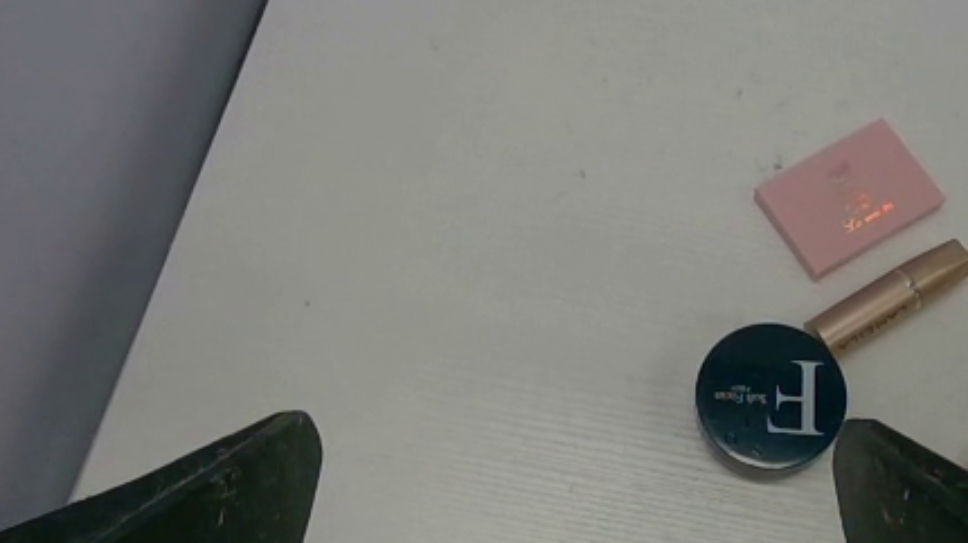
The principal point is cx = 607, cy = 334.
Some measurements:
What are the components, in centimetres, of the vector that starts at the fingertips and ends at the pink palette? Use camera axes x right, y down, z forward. 12.4, -8.4, 26.4
